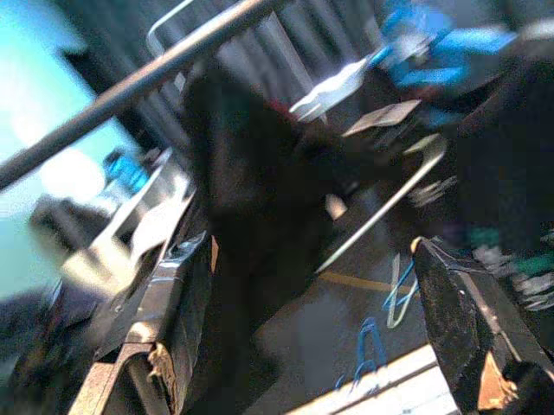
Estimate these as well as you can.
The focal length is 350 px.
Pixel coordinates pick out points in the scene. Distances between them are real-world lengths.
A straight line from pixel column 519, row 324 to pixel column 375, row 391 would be 38.5 inches long.
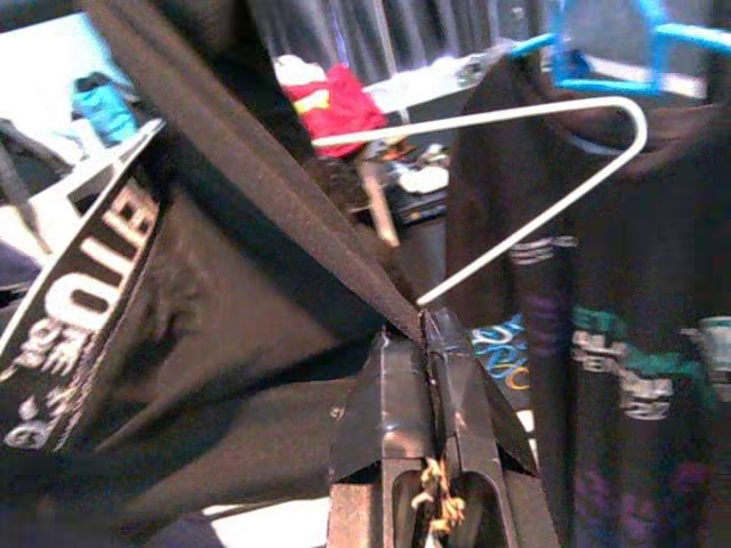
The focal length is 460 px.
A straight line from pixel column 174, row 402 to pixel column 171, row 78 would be 3.4 inches long.
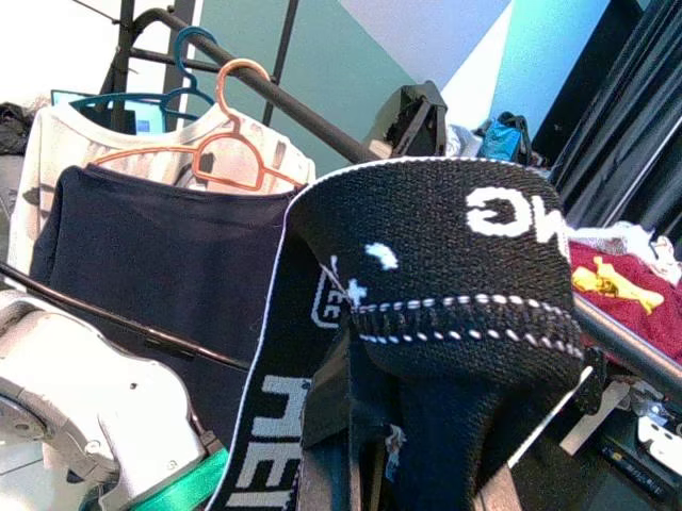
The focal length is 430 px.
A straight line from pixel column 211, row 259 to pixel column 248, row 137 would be 6.1 inches long.
